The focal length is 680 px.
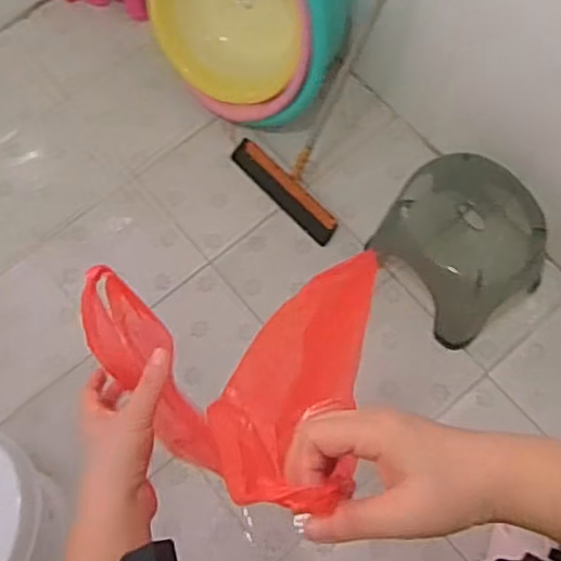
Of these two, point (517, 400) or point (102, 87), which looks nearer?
point (517, 400)

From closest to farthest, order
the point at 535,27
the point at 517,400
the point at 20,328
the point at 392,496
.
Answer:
1. the point at 392,496
2. the point at 535,27
3. the point at 517,400
4. the point at 20,328

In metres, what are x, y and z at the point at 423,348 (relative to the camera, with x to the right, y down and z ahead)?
(0.318, 0.152, 1.499)

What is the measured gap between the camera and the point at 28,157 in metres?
1.693

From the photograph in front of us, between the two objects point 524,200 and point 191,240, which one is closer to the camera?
point 524,200

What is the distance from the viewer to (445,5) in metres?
1.266

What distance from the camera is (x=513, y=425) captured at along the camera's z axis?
1.457 meters

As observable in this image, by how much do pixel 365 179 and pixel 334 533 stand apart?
4.425ft

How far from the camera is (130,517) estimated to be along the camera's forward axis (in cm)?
47.4

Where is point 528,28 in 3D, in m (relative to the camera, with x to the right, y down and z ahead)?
(0.429, -0.434, 1.151)

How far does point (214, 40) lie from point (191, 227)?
1.511 ft

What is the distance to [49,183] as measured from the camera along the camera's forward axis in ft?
5.551

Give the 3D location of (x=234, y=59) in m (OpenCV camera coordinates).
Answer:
(-0.113, -0.550, 1.677)

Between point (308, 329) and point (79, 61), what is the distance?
4.926ft

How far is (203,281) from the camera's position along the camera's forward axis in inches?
62.25

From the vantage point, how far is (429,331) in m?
1.494

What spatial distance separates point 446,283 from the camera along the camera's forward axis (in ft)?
4.452

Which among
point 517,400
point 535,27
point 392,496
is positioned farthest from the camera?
point 517,400

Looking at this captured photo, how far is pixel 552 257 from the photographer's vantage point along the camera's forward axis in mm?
1466

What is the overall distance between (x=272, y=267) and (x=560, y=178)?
2.125 feet

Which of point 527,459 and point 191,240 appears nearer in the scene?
point 527,459

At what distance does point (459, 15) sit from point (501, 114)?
22.5 centimetres

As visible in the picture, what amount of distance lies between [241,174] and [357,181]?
289mm
